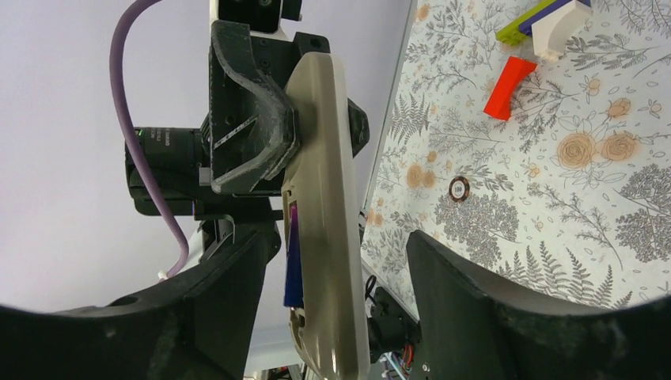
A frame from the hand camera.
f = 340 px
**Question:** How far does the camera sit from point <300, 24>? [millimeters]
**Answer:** It's about 666mm away.

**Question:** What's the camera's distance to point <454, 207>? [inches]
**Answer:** About 21.0in from the camera.

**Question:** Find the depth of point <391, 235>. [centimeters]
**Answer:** Maybe 68.3cm.

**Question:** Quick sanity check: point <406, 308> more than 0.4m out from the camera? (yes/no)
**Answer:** yes

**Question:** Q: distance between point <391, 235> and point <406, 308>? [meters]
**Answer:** About 0.140m apart.

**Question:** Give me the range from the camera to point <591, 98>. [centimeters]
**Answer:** Point <591, 98> sits about 36.4cm away.

